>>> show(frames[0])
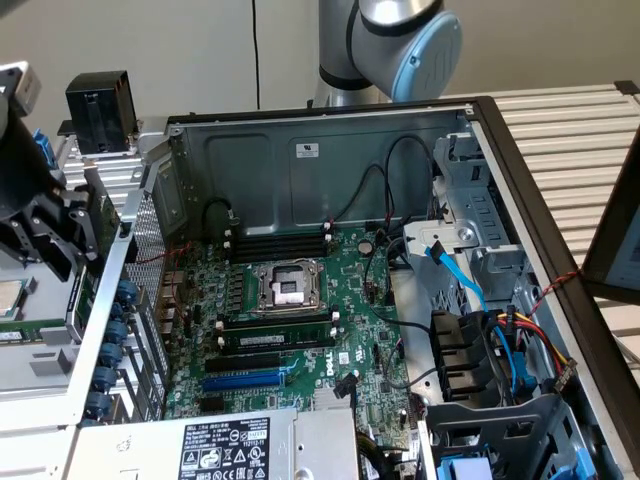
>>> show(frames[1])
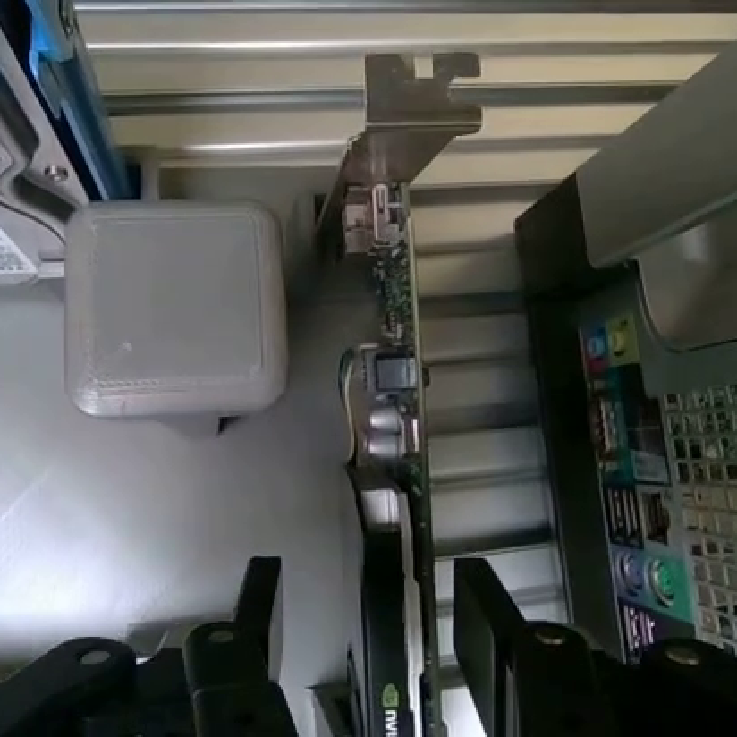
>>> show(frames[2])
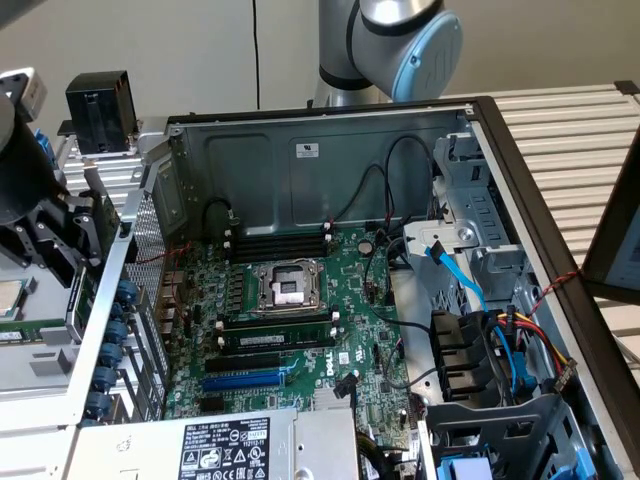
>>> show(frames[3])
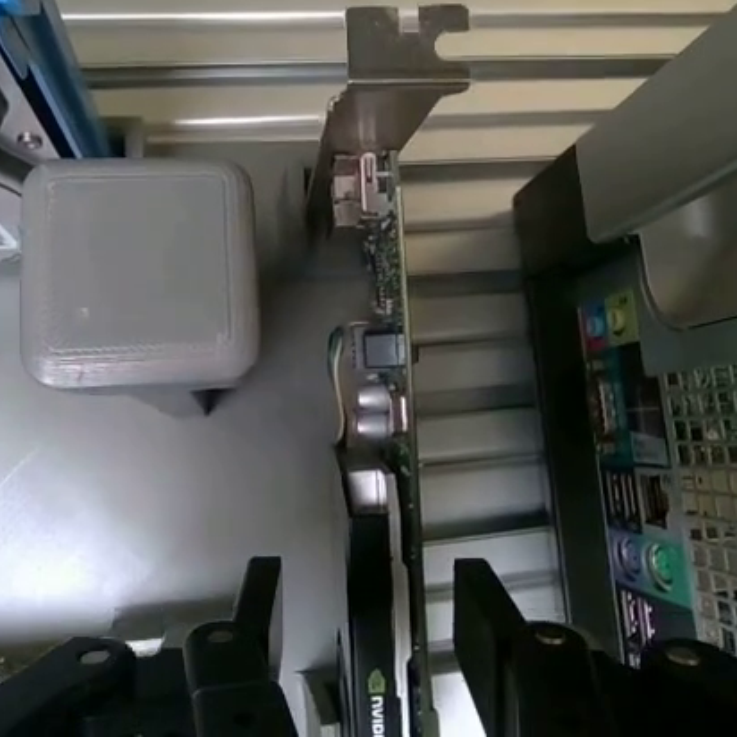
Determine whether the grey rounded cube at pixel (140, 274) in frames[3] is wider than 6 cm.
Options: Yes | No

No

